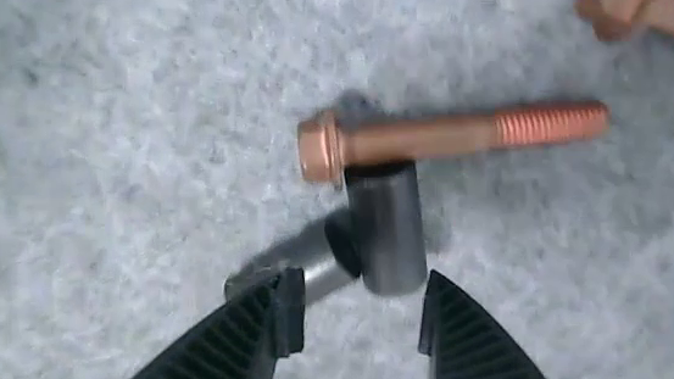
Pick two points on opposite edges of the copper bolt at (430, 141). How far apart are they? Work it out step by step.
True size ≈ 7.3 cm
Endpoints: (299, 148), (600, 134)
Size in pixels = √((600 − 299)² + (148 − 134)²) = 301 px
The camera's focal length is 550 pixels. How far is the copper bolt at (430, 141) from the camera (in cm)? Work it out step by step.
Depth = focal length × true size / size in pixels = 550 × 7.3 / 301 = 13.3 cm
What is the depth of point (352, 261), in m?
0.146
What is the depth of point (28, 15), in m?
0.130
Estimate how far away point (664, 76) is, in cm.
13.5
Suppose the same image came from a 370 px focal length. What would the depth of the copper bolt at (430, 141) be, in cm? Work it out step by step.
Depth = focal length × true size / size in pixels = 370 × 7.3 / 301 = 9.0 cm
